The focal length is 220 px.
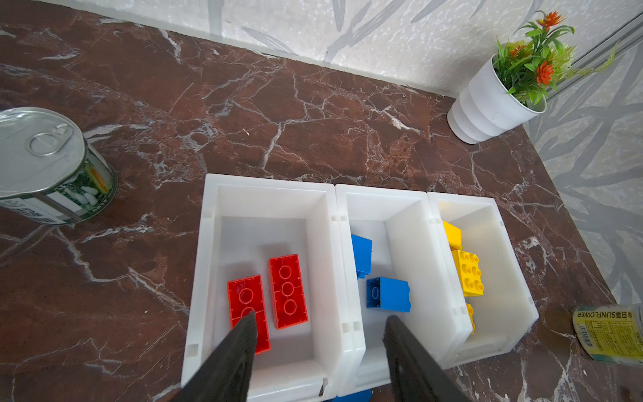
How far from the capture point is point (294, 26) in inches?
15.60

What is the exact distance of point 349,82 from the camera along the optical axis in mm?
429

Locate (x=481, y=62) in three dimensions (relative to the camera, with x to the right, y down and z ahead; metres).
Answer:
(0.370, -0.297, 0.518)

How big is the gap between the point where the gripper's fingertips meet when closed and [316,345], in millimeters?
167

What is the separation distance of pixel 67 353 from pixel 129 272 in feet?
0.214

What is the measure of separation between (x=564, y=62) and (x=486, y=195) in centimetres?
22.0

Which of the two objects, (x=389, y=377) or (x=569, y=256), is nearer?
(x=389, y=377)

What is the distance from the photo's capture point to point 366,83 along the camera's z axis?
0.445m

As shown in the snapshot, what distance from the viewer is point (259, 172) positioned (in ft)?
0.982

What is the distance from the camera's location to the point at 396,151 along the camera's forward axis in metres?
0.402

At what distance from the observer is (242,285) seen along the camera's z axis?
220 millimetres

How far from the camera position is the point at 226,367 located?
2.67 inches

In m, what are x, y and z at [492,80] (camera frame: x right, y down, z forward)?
(0.296, -0.192, 0.386)

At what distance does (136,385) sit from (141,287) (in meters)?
0.074

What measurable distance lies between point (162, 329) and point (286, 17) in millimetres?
445

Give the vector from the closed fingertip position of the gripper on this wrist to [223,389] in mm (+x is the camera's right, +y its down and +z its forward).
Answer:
(-27, 0, -29)

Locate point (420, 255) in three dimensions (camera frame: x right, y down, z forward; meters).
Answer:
(0.118, 0.061, 0.265)

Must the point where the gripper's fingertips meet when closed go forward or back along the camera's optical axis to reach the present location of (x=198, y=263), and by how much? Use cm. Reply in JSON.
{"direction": "forward", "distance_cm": 7.3}

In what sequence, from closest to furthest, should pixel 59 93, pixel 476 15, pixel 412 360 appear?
pixel 412 360
pixel 59 93
pixel 476 15

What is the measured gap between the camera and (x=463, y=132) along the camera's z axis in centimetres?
46.3

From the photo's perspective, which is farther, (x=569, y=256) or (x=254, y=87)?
(x=569, y=256)

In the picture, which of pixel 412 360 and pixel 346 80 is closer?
pixel 412 360

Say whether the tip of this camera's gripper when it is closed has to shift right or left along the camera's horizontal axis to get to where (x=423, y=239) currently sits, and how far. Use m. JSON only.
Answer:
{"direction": "right", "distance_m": 0.121}

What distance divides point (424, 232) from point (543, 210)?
43.2cm

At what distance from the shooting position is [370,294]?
0.279 meters

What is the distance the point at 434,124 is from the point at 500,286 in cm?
31.1

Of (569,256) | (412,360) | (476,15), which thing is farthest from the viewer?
(569,256)
